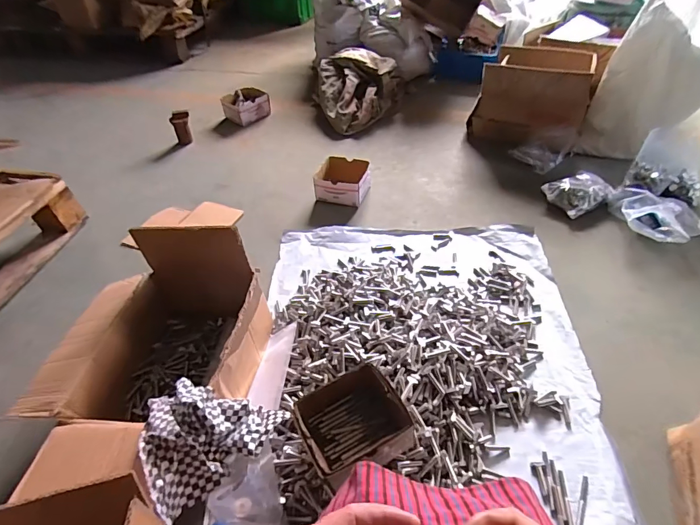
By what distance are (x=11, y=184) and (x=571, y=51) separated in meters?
1.870

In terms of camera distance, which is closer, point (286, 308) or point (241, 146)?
point (286, 308)

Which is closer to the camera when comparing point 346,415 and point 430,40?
point 346,415

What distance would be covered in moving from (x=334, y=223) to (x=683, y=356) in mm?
910

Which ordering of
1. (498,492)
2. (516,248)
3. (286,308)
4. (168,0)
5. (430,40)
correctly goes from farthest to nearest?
(168,0), (430,40), (516,248), (286,308), (498,492)

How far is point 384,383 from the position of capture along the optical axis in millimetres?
662

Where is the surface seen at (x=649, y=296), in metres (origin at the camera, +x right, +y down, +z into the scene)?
(0.698, 0.079, 0.971)

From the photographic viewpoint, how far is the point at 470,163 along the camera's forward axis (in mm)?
1493

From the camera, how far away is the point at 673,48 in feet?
3.815

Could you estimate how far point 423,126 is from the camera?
1.704 meters

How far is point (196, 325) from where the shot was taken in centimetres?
97.4

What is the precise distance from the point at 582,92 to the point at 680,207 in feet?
1.517

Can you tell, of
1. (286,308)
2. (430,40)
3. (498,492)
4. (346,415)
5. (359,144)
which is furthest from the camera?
(430,40)

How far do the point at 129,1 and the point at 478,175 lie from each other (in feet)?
6.907

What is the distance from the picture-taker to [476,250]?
3.765ft

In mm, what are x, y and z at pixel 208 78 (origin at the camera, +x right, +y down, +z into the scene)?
(-727, -949, 2141)

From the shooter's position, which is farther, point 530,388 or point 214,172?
point 214,172

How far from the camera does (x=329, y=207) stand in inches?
52.46

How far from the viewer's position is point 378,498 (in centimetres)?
37.7

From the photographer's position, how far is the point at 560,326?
0.949 m

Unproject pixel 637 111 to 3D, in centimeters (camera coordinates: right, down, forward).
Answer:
(93.9, -49.2, 135.8)

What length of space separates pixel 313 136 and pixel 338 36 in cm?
58.9

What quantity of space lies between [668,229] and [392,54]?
130.5 centimetres
